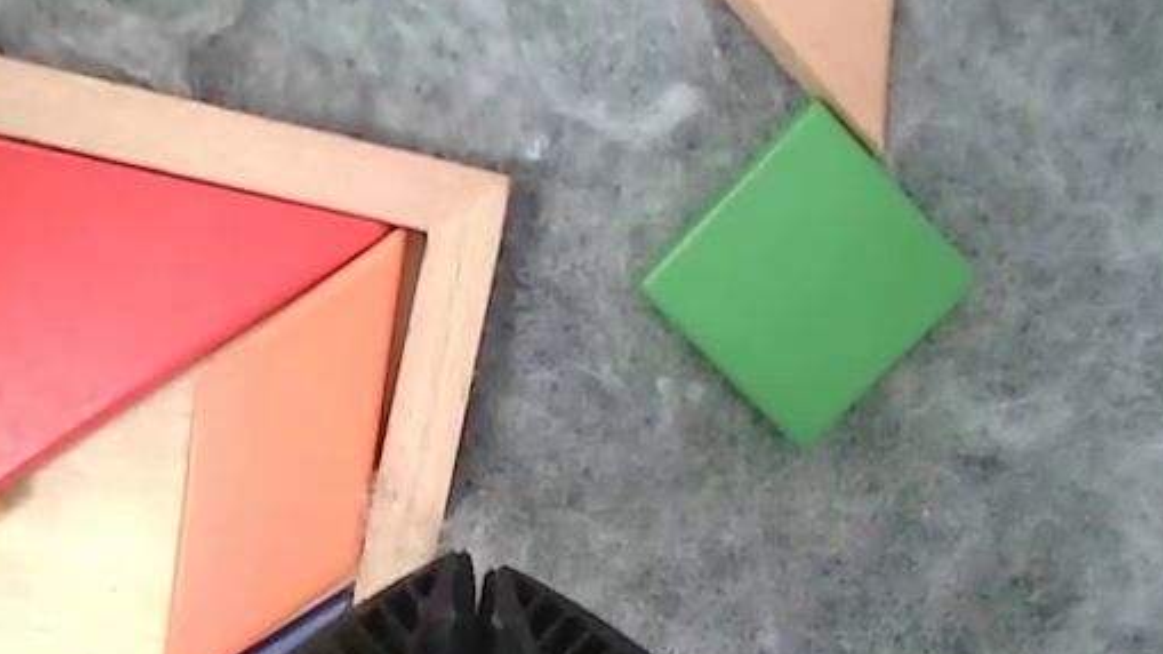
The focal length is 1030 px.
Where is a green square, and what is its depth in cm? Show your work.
Position in the image: (814, 277)
Opposite edges: (717, 365), (900, 189)
Apparent size = √((900 − 717)² + (365 − 189)²) = 254 px
True size ≈ 3.6 cm
Depth = focal length × true size / apparent size = 1030 × 3.6 / 254 = 14.6 cm
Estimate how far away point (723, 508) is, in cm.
16.1
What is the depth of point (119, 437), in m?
0.152
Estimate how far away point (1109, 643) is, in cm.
16.8
